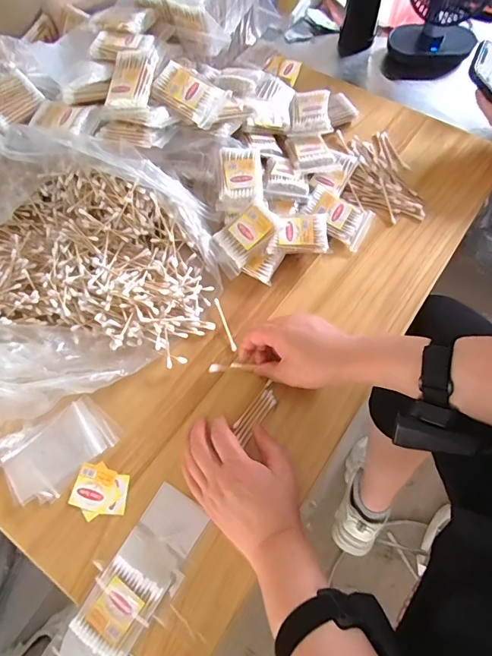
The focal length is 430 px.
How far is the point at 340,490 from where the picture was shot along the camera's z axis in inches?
36.25

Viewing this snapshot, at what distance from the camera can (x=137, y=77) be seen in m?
0.52

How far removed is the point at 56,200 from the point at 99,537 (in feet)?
1.43

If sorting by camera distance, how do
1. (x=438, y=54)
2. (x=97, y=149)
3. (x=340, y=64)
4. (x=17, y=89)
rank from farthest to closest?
(x=340, y=64), (x=438, y=54), (x=17, y=89), (x=97, y=149)

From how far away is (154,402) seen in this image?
1.599ft

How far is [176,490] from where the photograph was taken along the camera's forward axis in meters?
0.45

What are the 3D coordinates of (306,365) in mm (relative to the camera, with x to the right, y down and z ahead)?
(61, 38, 432)

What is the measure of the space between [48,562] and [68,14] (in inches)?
30.87

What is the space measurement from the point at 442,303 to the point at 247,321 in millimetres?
268

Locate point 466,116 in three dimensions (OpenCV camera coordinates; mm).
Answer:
(454, -435, 876)

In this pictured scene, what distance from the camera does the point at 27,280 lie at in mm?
527

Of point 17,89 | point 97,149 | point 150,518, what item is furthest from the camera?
point 17,89

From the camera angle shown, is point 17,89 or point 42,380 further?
point 17,89

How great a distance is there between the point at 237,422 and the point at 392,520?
59.8 centimetres

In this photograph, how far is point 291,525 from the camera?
38.9cm

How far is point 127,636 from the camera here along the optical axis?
0.40m

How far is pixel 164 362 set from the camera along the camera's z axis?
19.49 inches

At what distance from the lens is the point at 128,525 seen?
44.0 centimetres

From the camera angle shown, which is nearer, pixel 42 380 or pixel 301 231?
pixel 42 380

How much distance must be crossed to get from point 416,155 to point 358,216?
16.7 centimetres

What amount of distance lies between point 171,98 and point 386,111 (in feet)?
1.13

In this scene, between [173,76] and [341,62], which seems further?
[341,62]

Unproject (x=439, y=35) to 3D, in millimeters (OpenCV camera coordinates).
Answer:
(341, -517, 752)
